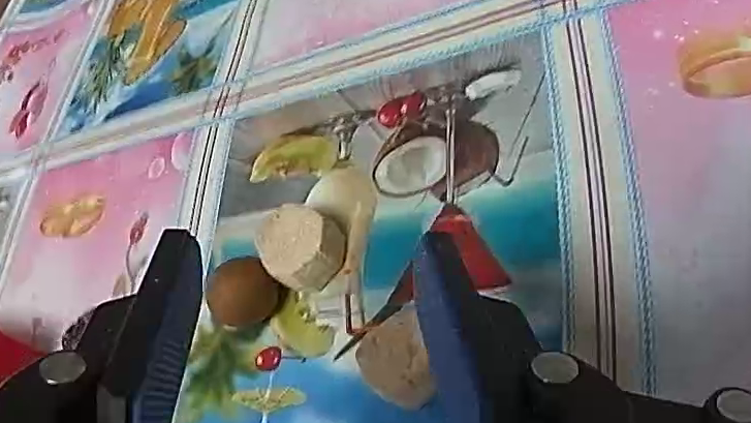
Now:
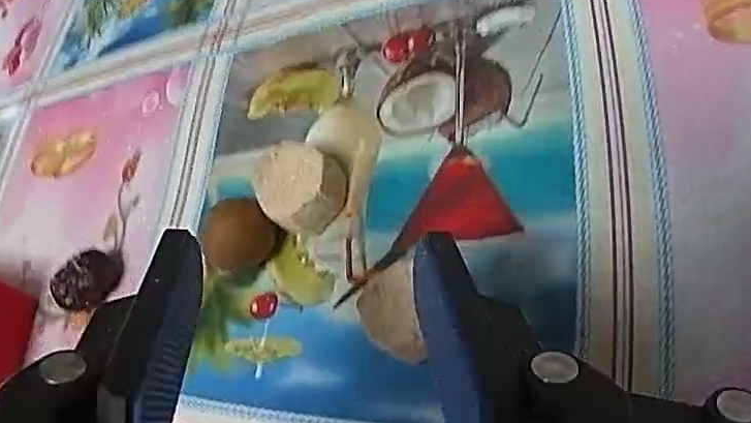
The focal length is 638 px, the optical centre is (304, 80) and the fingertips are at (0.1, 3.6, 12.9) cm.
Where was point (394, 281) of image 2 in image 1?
[390, 333]
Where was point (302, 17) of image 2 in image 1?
[300, 84]
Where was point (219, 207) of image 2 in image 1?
[224, 267]
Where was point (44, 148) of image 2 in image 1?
[53, 210]
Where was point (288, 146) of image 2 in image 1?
[289, 209]
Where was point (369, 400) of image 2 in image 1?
out of view
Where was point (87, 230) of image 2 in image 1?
[96, 289]
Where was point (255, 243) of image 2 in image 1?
[259, 301]
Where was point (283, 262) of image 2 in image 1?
[286, 317]
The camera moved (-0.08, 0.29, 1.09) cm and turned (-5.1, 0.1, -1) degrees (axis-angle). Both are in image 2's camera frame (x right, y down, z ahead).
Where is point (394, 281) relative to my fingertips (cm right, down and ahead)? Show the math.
In image 1: (390, 333)
Lens distortion: too large to triangulate
Depth ≈ 15.0 cm
Right of the camera ≈ 2.2 cm
Down from the camera ≈ 4.9 cm
From the fingertips = (right, down, depth) - fingertips = (2.2, 4.9, 15.0) - (0.1, 3.6, 12.9) = (2.1, 1.3, 2.1) cm
Between the fingers? no
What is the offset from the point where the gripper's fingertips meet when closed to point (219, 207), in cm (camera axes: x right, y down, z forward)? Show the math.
In image 1: (224, 267)
Lens distortion: small
Without the rotation = (224, 267) rotated by (5.1, -0.1, 1) degrees = (222, 205)
Disparity in x = 222 - 219 = 3 px, too small to triangulate
Depth ≈ 18.0 cm
Right of the camera = (x - centre x) · depth / focal length = (219 - 304) · 18.0 / 638 = -2.4 cm
Down from the camera = (y - centre y) · depth / focal length = (207 - 80) · 18.0 / 638 = 3.6 cm
From the fingertips = (right, down, depth) - fingertips = (-2.4, 3.6, 18.0) - (0.1, 3.6, 12.9) = (-2.5, 0.0, 5.1) cm
Between the fingers? no
